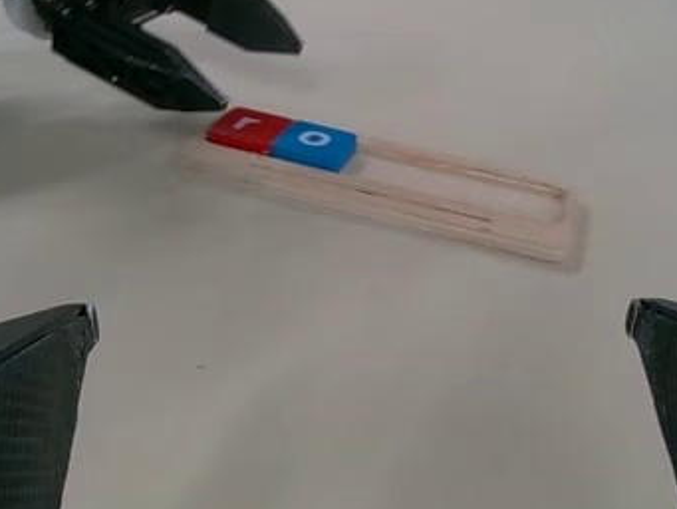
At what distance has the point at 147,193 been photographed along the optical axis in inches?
13.02

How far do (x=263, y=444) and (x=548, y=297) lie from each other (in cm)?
12.5

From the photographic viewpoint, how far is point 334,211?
1.073 ft

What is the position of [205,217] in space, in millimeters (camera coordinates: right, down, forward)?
(-54, -15, 316)

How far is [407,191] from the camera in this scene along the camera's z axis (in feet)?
1.135

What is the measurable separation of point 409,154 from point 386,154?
11 mm

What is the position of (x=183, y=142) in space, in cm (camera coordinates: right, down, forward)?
(-7.3, -5.3, 37.1)

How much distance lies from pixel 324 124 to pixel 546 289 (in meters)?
0.161

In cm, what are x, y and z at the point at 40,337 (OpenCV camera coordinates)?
(-3.3, 0.9, 8.5)

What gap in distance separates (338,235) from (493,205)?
7.4 cm

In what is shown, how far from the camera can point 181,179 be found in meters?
0.342

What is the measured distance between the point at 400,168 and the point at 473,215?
48mm

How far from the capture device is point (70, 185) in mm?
332

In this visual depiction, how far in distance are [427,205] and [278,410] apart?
14.1 centimetres

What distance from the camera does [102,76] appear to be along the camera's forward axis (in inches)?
14.22

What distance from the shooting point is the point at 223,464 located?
20.8cm

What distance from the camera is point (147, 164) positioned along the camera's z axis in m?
0.353

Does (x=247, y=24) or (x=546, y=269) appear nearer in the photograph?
(x=546, y=269)

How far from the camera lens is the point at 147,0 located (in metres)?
0.383
